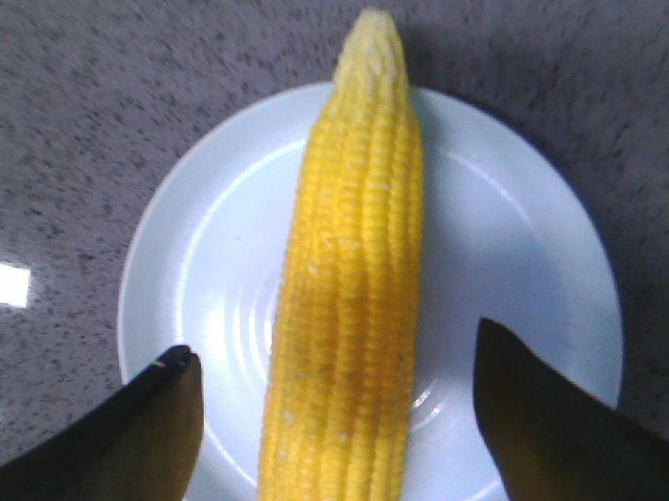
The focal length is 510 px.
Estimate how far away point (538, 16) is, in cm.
19.0
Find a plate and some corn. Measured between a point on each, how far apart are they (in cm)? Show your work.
Plate: pixel (514, 256), depth ~ 18.7 cm
Corn: pixel (338, 401), depth ~ 16.0 cm
Gap in the image plane ~ 7.8 cm
Depth gap = 18.7 - 16.0 = 2.7 cm
Total distance = sqrt(gap in the image plane**2 + depth gap**2) = sqrt(7.8**2 + 2.7**2) = 8.3 cm
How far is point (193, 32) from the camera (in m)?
0.221
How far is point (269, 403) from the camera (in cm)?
17.5
